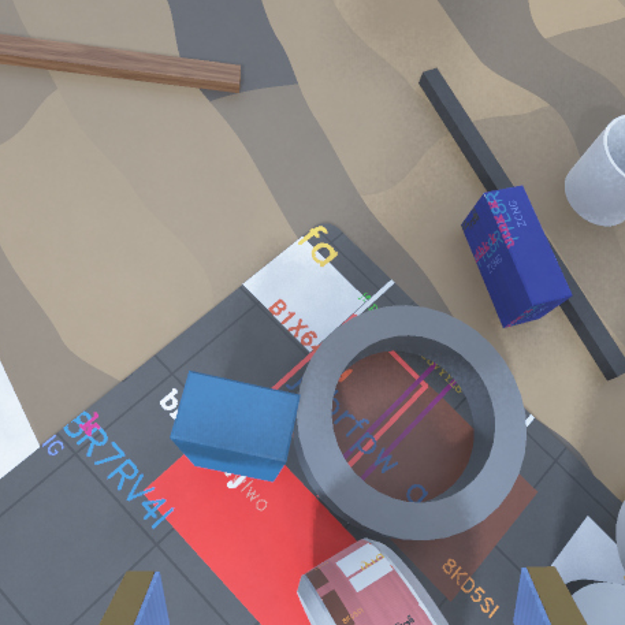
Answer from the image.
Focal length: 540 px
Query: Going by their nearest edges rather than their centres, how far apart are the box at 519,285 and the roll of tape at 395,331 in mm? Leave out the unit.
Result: 28
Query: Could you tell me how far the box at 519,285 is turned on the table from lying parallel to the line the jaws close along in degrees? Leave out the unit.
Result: 73
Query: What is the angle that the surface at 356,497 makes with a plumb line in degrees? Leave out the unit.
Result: 90
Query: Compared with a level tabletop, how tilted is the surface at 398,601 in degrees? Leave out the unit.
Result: 35
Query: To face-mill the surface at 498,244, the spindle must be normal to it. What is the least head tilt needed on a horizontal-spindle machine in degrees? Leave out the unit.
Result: 1
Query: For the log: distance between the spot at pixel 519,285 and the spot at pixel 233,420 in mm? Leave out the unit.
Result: 168
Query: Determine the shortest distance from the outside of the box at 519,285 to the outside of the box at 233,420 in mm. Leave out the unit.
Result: 132
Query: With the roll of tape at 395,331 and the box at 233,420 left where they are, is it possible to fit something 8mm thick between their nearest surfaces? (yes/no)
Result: No.
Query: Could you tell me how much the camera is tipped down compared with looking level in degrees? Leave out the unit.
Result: 67
